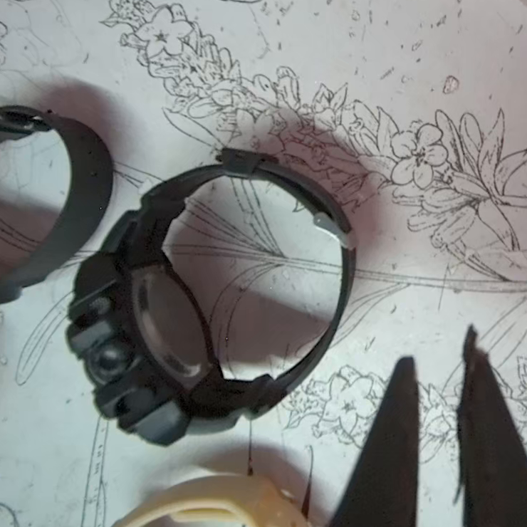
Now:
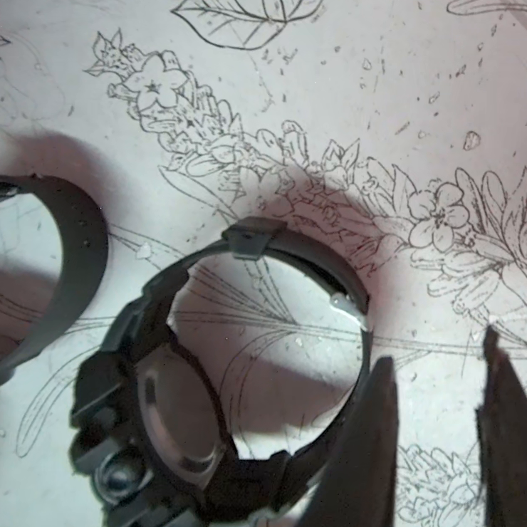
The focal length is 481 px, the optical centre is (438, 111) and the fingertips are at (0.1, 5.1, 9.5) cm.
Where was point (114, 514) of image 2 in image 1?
[102, 392]
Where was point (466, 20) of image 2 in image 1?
out of view
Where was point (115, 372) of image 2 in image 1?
[111, 270]
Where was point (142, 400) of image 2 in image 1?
[136, 302]
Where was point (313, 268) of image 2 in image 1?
[299, 190]
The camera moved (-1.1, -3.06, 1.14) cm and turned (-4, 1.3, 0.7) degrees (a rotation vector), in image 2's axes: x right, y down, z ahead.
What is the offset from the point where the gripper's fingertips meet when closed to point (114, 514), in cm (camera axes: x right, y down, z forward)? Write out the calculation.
Match in image 1: (102, 392)
Lens distortion: small
With the camera's turn undone = (102, 392) rotated by (4, -1.3, -0.7) degrees = (102, 357)
Disparity in y = 357 - 514 = -157 px
Pixels from centre = 357 - 111 = 246 px
Depth = (focal length × move down - pixels from centre × move ahead) / disparity = (481 × (-3.06) - 246 × 1.14) / (-157) = (-1471.86 - 280.44) / (-157) = -1752.3 / (-157) = 11.2 cm
Right of the camera ≈ -7.6 cm
Down from the camera ≈ 8.8 cm
From the fingertips = (right, down, depth) - fingertips = (-7.6, 8.8, 11.2) - (0.1, 5.1, 9.5) = (-7.7, 3.7, 1.7) cm
Between the fingers? no
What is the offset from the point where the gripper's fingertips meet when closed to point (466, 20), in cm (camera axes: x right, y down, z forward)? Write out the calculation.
Match in image 1: out of view, so can't triangulate
Depth ≈ 16.4 cm
Right of the camera ≈ 1.0 cm
Down from the camera ≈ -2.9 cm
From the fingertips = (right, down, depth) - fingertips = (1.0, -2.9, 16.4) - (0.1, 5.1, 9.5) = (0.9, -8.0, 6.9) cm
Between the fingers? no
